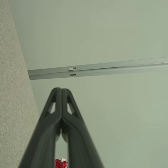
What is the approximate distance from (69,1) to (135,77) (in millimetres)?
446

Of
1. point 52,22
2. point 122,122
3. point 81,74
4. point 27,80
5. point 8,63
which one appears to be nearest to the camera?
point 8,63

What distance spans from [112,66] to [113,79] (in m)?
0.067

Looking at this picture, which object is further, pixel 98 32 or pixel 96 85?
pixel 96 85

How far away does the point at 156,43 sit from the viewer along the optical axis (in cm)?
72.0

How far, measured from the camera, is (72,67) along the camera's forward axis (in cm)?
76.4

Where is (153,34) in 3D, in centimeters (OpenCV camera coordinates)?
(28.1, -20.2, 70.4)

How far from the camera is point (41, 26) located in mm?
658

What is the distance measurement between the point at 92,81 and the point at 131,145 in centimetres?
51.5

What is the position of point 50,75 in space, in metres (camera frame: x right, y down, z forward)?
(-0.166, -0.043, 0.781)

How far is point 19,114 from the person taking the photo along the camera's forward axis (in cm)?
33.1

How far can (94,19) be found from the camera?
66.0cm

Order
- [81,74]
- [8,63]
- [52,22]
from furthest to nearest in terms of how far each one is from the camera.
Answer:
[81,74] → [52,22] → [8,63]

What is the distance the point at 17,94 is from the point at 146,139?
89.8cm

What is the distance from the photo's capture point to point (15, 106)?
314 mm

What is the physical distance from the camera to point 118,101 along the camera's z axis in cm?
86.1

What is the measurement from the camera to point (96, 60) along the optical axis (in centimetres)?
75.4

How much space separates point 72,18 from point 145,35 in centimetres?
30.7

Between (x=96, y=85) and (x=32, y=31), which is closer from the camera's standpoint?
(x=32, y=31)

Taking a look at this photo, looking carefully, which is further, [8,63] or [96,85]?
[96,85]

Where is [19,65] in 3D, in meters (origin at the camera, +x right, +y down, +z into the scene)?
(-0.148, -0.043, 0.349)

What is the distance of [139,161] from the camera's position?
1.102 meters

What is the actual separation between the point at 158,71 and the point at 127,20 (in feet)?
0.912
